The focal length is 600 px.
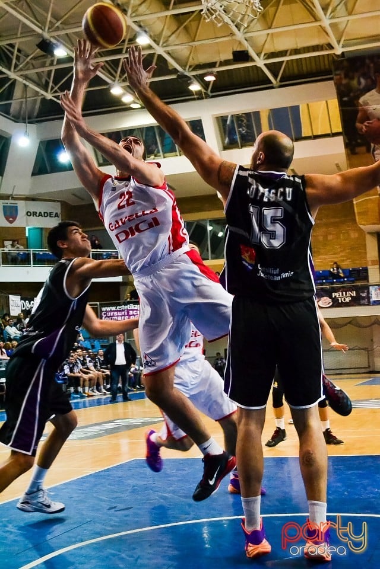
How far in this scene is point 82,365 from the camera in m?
20.2

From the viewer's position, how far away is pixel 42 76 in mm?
25906

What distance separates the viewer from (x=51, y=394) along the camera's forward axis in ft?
14.1

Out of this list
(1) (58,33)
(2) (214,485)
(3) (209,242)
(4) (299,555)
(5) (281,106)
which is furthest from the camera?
(3) (209,242)

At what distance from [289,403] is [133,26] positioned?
1807 cm

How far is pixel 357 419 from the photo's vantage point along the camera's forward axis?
31.3 feet

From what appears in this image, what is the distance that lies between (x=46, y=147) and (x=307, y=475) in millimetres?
28495

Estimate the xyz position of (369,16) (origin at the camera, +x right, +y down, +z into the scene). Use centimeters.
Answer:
(584, -874, 1966)

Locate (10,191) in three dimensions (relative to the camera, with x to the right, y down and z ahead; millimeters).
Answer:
(-8760, -4532, 29484)

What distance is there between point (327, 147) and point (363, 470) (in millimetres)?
22185

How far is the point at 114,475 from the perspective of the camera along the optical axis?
5.75 meters

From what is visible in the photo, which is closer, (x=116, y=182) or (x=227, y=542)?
(x=227, y=542)

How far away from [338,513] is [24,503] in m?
2.24

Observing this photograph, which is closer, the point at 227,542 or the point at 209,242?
the point at 227,542

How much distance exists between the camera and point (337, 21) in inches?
741

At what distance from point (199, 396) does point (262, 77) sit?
22692mm

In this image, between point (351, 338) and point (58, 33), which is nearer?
point (58, 33)

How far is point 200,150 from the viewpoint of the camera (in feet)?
11.4

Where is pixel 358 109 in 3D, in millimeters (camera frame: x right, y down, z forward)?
(5942, -6151, 21266)

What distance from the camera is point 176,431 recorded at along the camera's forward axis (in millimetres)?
5363

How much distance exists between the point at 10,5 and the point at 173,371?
17649 millimetres

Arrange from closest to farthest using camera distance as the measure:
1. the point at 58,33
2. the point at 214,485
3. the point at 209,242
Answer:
the point at 214,485 < the point at 58,33 < the point at 209,242

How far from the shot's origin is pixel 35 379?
4.22m
